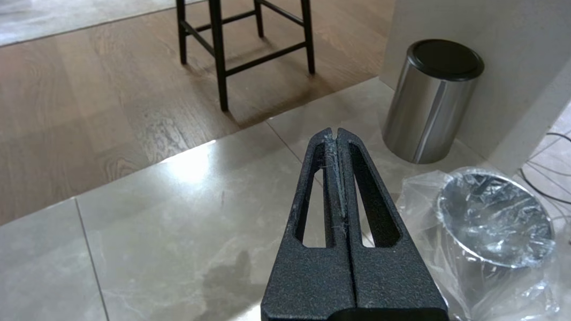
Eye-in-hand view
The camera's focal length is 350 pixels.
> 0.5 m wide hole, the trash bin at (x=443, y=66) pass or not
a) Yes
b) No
a)
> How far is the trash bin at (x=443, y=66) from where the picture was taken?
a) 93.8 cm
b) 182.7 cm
a)
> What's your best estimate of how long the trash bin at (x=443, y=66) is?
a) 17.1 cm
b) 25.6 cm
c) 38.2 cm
c)
